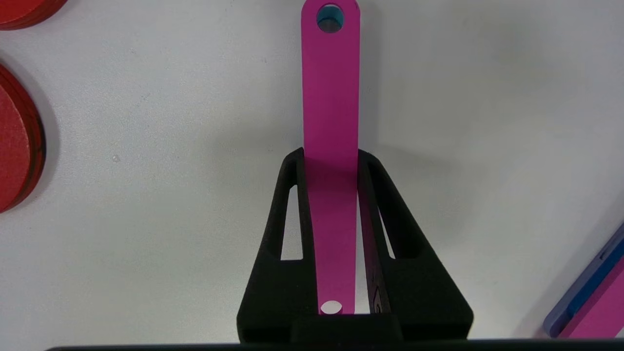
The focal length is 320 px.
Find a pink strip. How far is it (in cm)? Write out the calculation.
Location: (331, 98)
Opposite edges: (304, 156), (358, 156)
Size in pixels = 358 - 304 = 54 px
True size ≈ 1.9 cm
Depth = focal length · true size / size in pixels = 320 · 1.9 / 54 = 11.3 cm
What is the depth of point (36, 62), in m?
0.117
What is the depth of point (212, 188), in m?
0.131
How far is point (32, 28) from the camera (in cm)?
11.4
